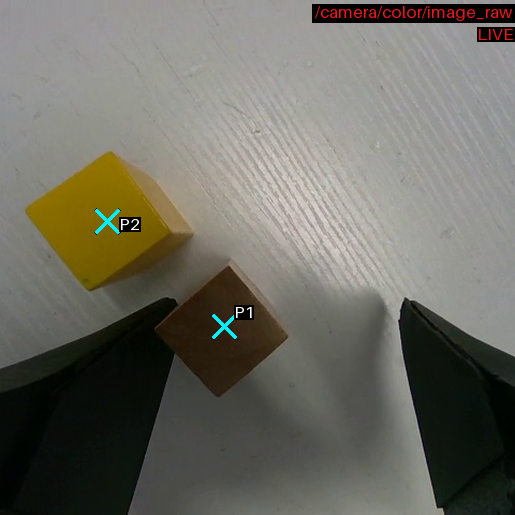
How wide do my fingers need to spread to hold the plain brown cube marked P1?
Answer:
25 mm
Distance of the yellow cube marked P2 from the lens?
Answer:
99 mm
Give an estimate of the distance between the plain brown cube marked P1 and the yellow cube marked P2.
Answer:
37 mm
